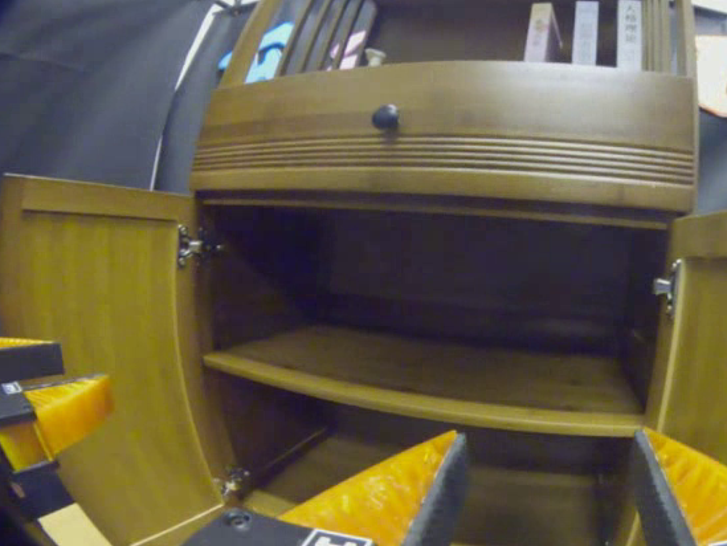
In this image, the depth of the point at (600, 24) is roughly 58 centimetres.
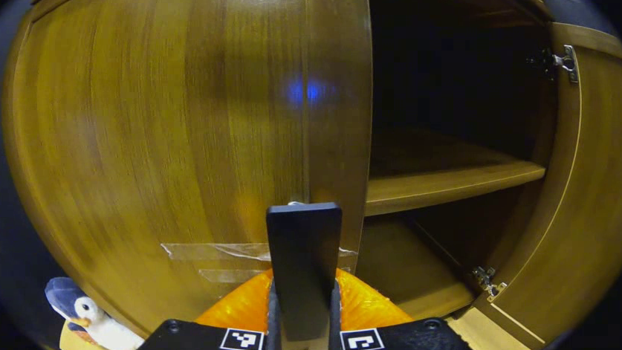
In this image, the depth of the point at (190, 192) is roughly 11 centimetres.
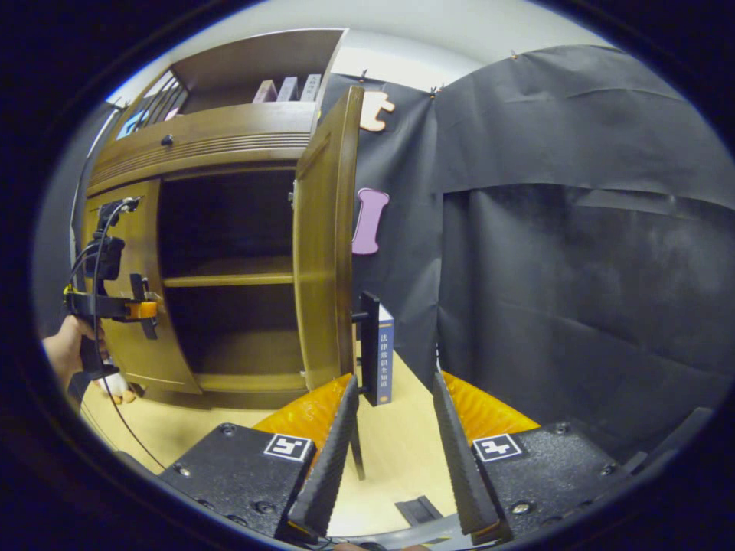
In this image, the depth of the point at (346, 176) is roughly 14 centimetres.
